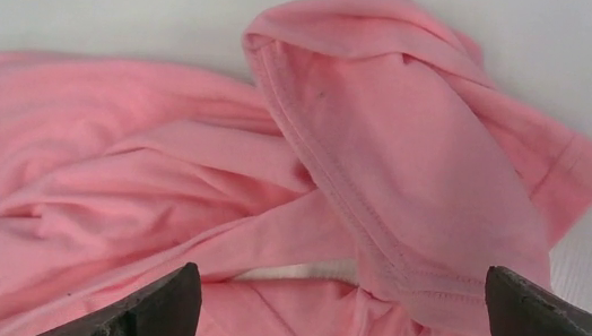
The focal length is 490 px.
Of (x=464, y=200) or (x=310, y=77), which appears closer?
(x=464, y=200)

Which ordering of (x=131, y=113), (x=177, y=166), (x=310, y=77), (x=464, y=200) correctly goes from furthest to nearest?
(x=131, y=113)
(x=177, y=166)
(x=310, y=77)
(x=464, y=200)

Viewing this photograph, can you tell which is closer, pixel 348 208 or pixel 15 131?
pixel 348 208

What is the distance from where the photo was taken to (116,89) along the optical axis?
0.27 meters

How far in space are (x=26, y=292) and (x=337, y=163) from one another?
0.18 metres

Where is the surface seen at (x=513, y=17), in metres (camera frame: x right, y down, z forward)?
(0.104, -0.072, 0.229)

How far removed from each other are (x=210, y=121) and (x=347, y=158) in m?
0.08

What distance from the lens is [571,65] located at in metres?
0.22

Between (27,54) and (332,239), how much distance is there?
195mm

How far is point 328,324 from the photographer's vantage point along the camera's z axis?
0.23 metres

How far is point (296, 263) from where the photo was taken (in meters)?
0.22

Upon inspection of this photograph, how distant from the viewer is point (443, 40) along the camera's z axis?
21.3cm

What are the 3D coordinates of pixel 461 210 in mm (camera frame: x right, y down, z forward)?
(64, 17, 184)

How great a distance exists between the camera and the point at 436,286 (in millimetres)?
178

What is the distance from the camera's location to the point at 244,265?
226mm

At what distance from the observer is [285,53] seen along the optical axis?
20.2 cm

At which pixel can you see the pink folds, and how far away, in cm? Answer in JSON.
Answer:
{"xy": [102, 162], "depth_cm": 24.8}

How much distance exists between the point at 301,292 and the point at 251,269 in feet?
0.09
